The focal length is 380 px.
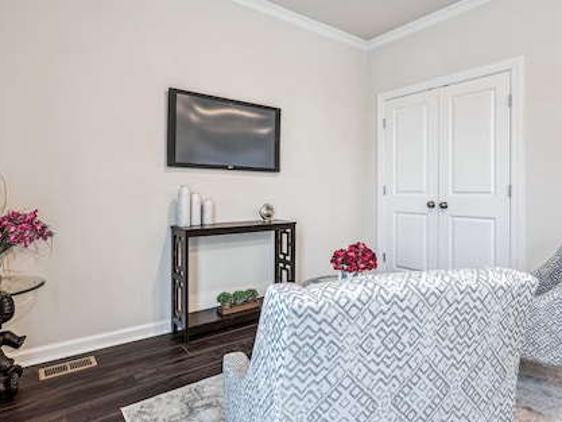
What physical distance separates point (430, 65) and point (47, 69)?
3114mm

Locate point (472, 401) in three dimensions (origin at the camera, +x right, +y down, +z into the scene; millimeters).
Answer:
(479, 474, 982)

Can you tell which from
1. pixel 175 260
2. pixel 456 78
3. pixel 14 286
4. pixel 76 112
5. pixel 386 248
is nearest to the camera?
pixel 14 286

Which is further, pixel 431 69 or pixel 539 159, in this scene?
pixel 431 69

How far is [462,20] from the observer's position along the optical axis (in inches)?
126

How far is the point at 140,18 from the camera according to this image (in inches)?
100

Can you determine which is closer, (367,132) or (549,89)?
(549,89)

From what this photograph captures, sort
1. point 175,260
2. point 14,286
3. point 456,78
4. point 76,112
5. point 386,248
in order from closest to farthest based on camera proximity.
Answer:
point 14,286
point 76,112
point 175,260
point 456,78
point 386,248

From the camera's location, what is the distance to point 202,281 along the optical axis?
296 centimetres

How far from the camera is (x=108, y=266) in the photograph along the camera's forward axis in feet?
8.20

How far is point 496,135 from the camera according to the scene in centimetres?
306

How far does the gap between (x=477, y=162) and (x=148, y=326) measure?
9.54ft

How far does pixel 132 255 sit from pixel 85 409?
100cm

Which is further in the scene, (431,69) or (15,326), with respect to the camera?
(431,69)

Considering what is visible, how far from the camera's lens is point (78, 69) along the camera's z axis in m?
2.32

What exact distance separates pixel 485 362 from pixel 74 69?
8.45 ft

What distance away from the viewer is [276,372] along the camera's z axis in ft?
2.64

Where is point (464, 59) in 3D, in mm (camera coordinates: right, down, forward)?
(1582, -1311, 3219)

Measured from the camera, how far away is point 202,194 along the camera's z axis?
114 inches

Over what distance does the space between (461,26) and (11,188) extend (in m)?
3.62

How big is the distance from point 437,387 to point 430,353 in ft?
0.31

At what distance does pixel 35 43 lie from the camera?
2.17m

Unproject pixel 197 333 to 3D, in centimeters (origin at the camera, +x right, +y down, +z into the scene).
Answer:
(-59, 85, 268)
